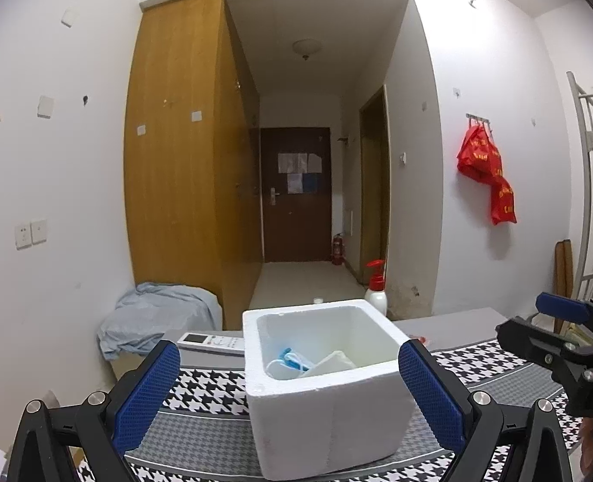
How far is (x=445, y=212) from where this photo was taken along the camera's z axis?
133.1 centimetres

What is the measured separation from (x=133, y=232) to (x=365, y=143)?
95.37 inches

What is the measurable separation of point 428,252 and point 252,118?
242.4 cm

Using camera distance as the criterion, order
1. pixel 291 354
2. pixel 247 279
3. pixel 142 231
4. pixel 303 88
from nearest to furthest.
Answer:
pixel 291 354 → pixel 142 231 → pixel 247 279 → pixel 303 88

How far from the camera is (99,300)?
41.52 inches

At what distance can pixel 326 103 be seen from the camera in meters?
3.677

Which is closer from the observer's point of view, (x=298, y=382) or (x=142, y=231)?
(x=298, y=382)

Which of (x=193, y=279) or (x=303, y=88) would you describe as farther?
(x=303, y=88)

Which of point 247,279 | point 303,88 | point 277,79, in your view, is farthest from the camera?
point 303,88

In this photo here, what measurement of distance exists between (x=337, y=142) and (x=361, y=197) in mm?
1366

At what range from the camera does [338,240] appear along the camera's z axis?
3.880m

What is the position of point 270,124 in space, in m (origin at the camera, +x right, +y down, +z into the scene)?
(-0.381, -1.761, 3.717)

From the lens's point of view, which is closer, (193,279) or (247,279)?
(193,279)

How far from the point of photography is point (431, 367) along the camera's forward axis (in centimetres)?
8.1

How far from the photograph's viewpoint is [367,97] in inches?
97.02

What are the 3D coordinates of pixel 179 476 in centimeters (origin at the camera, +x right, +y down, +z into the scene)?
(-14.5, 28.7, 20.4)

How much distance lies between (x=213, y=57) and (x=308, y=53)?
144.3 centimetres

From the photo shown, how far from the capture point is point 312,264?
389.5cm

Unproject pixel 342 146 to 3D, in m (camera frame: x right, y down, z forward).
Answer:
(0.693, -1.409, 3.749)

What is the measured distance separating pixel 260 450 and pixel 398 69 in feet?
7.411

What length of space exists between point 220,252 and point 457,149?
4.978 feet

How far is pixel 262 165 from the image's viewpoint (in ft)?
12.521

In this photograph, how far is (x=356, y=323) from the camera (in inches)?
13.89
